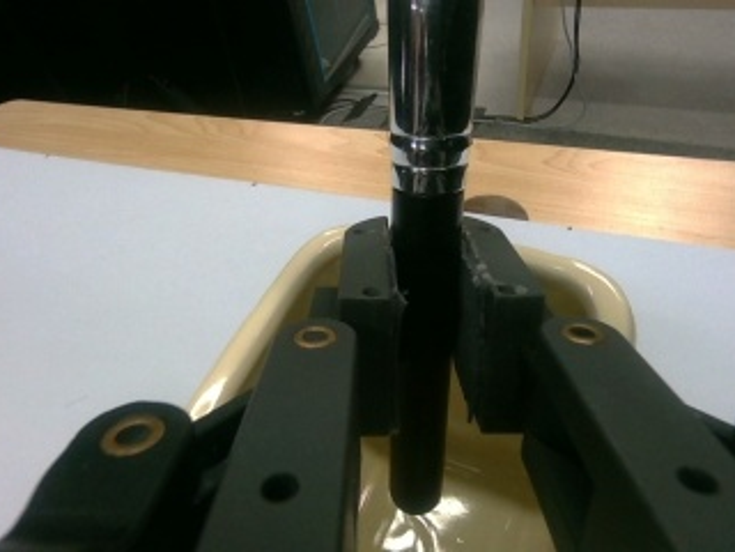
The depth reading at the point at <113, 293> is 0.291 m.
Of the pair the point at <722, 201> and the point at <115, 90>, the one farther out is the point at <115, 90>.
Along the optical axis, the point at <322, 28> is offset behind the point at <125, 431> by 1.451 m.
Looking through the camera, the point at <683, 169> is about 0.309 m away.
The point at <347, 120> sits 1.612 m from the camera.
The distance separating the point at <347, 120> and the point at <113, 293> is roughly 1.418 m.
